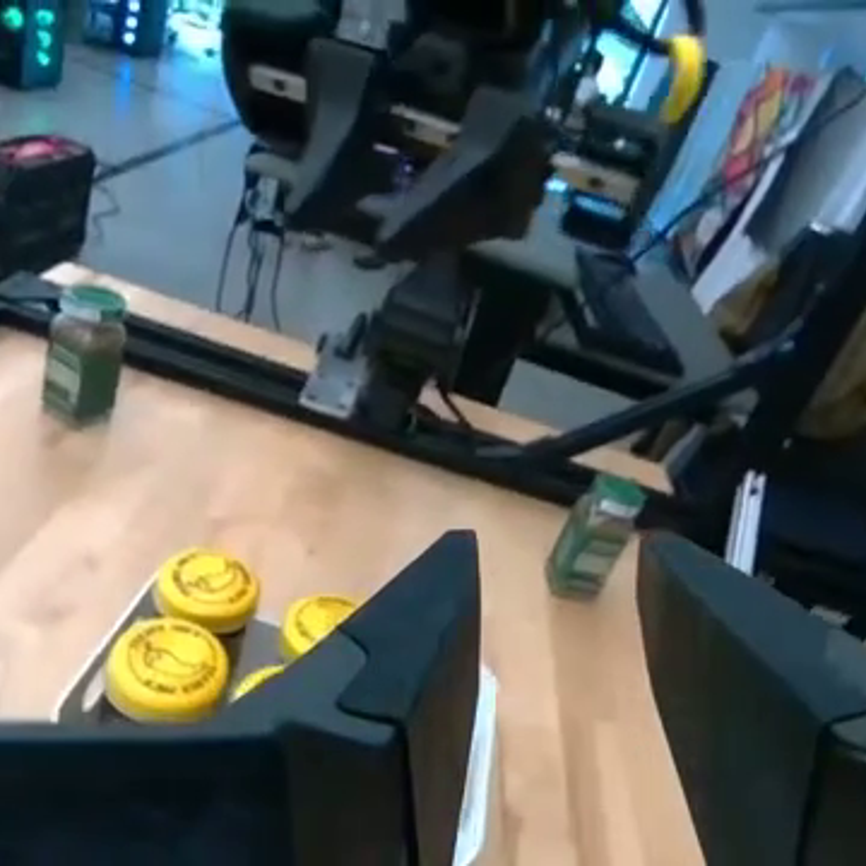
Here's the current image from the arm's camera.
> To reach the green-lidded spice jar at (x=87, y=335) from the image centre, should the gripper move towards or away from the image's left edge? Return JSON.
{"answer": "towards"}
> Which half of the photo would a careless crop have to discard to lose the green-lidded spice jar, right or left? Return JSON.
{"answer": "left"}
